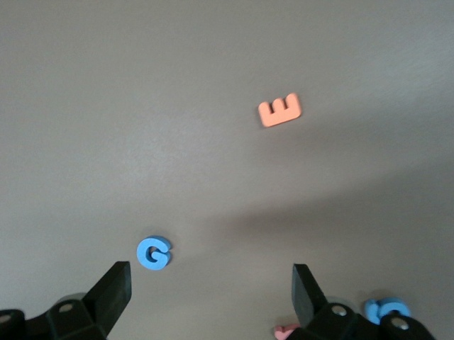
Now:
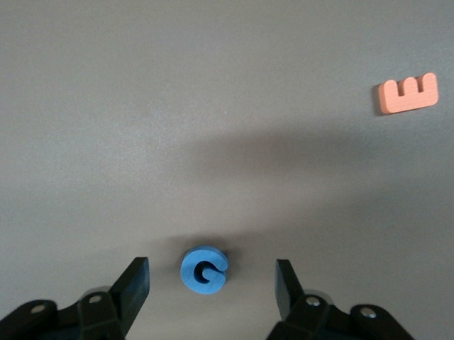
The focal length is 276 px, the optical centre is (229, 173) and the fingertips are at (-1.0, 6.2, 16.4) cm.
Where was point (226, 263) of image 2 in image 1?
[167, 246]
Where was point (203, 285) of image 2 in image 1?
[153, 264]
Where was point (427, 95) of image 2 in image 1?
[292, 110]
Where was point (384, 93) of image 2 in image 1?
[260, 113]
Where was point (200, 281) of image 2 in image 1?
[151, 261]
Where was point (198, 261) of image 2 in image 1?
[148, 246]
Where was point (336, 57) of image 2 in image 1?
[225, 91]
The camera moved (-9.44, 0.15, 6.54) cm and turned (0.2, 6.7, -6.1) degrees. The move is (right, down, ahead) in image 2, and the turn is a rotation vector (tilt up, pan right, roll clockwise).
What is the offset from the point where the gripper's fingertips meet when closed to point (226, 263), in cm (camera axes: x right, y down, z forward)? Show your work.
In image 1: (167, 246)
Lens distortion: small
Corrected for the turn = (167, 246) rotated by (-0.2, -6.7, 6.1) degrees = (124, 241)
Parallax in x = 124 - 226 = -102 px
Pixels from centre = 124 - 229 = -105 px
Depth = (focal length · move right - pixels from centre · move ahead) / parallax = (276 · (-9.44) - (-105) · 6.54) / (-102) = (-2605.44 - (-686.7)) / (-102) = -1918.74 / (-102) = 18.8 cm
Right of the camera = (x - centre x) · depth / focal length = (226 - 229) · 18.8 / 276 = -0.2 cm
Down from the camera = (y - centre y) · depth / focal length = (263 - 173) · 18.8 / 276 = 6.1 cm
Offset = (right, down, depth) - fingertips = (-0.2, 6.1, 18.8) - (-1.0, 6.2, 16.4) = (0.8, -0.1, 2.4) cm
Would closing now pinch that exact spot? no
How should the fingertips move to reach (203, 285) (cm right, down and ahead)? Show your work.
In image 1: (153, 264)
Lens distortion: small
Corrected for the turn = (153, 264) rotated by (-0.2, -6.7, 6.1) degrees = (107, 258)
Parallax in x = 107 - 203 = -96 px
Pixels from centre = 107 - 229 = -122 px
Depth = (focal length · move right - pixels from centre · move ahead) / parallax = (276 · (-9.44) - (-122) · 6.54) / (-96) = (-2605.44 - (-797.88)) / (-96) = -1807.56 / (-96) = 18.8 cm
Right of the camera = (x - centre x) · depth / focal length = (203 - 229) · 18.8 / 276 = -1.8 cm
Down from the camera = (y - centre y) · depth / focal length = (285 - 173) · 18.8 / 276 = 7.6 cm
Offset = (right, down, depth) - fingertips = (-1.8, 7.6, 18.8) - (-1.0, 6.2, 16.4) = (-0.8, 1.4, 2.4) cm
Would closing now pinch that exact spot? no
